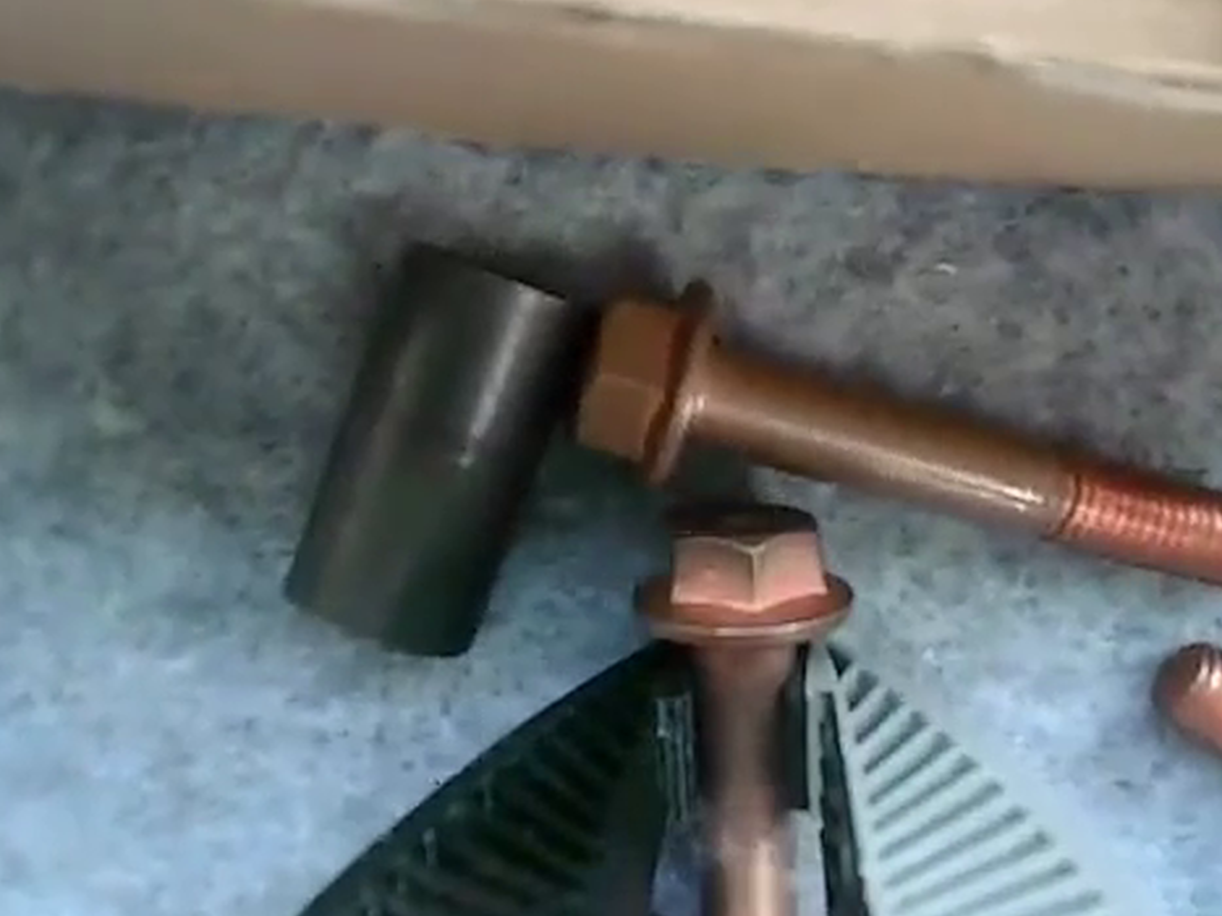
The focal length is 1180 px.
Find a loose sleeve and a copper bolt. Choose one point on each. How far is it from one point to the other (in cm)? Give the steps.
Loose sleeve: pixel (438, 454), depth ≈ 10.0 cm
Copper bolt: pixel (747, 584), depth ≈ 10.0 cm
Offset in the image plane ≈ 2.8 cm
Depth offset = 10.0 - 10.0 = 0.0 cm
Straight-line distance = sqrt(offset in the image plane^2 + depth offset^2) = sqrt(2.8^2 + 0.0^2) = 2.8 cm
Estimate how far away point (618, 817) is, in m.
0.098
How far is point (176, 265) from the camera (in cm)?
10.3
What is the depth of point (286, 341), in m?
0.105
